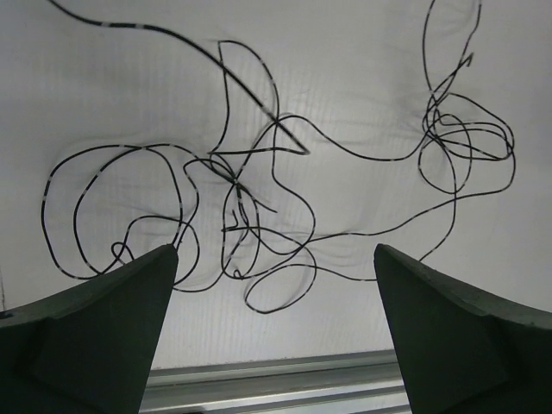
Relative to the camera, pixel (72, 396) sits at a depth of 7.6 centimetres.
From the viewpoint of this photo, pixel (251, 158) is 22.5 centimetres away.
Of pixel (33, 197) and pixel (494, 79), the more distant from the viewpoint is pixel (494, 79).
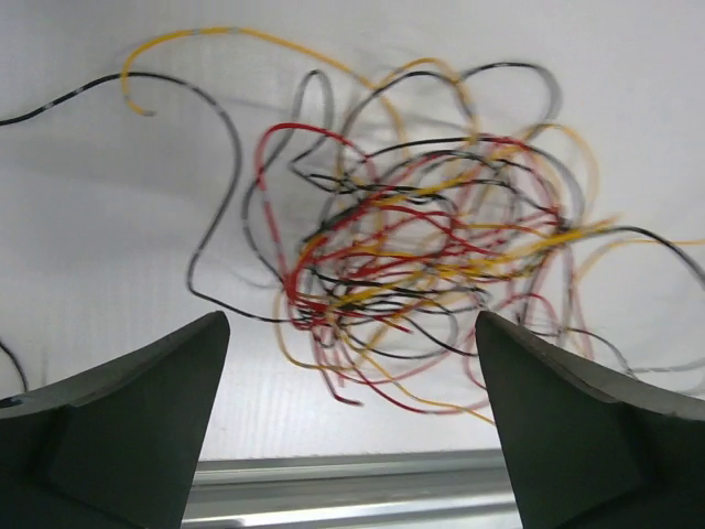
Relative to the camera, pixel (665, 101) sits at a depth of 20.3 centimetres.
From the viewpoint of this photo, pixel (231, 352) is 20.5 centimetres away.
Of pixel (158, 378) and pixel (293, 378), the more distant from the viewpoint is pixel (293, 378).
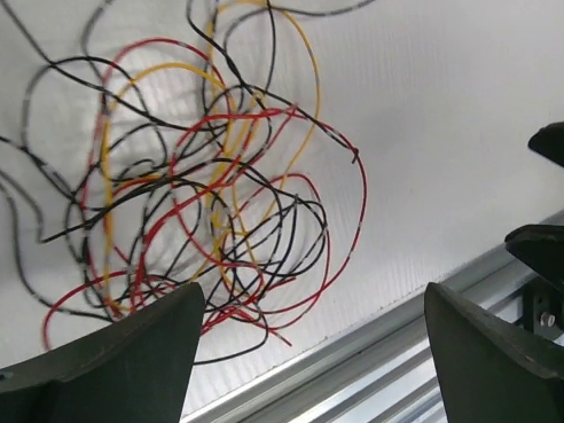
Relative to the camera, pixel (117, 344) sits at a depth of 9.2 centimetres.
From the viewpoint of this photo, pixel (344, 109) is 25.3 centimetres away.
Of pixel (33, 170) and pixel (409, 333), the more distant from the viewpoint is pixel (409, 333).
